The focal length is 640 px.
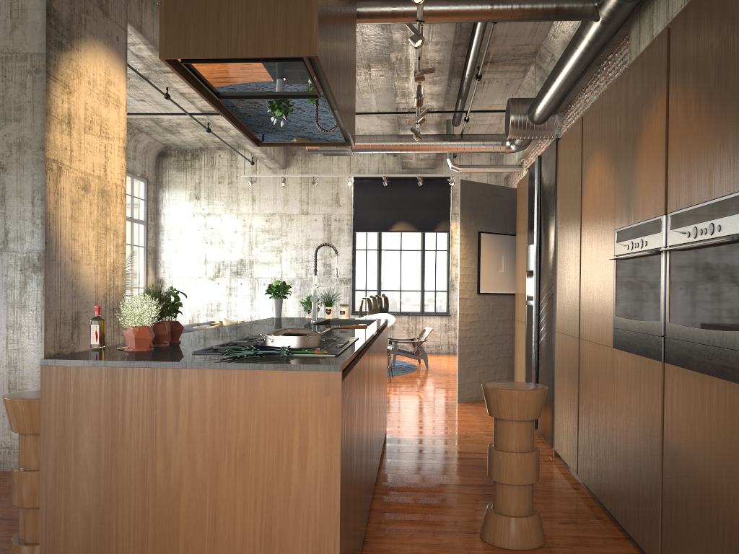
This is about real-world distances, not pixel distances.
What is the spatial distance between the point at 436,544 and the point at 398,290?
12.6m

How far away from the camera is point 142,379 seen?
102 inches

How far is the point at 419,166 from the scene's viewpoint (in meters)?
15.9

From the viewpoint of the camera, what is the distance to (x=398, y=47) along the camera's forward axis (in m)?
8.13

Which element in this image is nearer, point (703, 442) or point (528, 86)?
point (703, 442)

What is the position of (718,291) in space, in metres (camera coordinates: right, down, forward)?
(1.54, -0.03, 2.83)

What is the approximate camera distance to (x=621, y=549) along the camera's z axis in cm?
389

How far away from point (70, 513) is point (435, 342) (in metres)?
13.9

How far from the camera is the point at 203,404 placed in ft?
8.47

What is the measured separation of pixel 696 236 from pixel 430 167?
13310 mm

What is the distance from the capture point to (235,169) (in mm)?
16586

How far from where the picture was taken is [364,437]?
3.81 metres

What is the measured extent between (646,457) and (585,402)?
132 centimetres

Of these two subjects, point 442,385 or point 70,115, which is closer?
point 70,115

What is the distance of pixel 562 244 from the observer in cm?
582

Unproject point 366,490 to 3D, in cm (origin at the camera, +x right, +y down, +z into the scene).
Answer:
(-2, 120, 398)

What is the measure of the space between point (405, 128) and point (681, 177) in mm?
9395

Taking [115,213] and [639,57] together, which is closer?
[639,57]

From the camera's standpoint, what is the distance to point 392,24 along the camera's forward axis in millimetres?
7455

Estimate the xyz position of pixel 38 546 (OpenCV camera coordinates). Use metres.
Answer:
(-1.76, 1.32, 3.40)

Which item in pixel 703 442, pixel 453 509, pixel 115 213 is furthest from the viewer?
pixel 115 213

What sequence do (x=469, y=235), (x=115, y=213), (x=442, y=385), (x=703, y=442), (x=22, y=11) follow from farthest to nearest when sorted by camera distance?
(x=442, y=385) → (x=469, y=235) → (x=115, y=213) → (x=22, y=11) → (x=703, y=442)

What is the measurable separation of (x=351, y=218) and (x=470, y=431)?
1000 cm
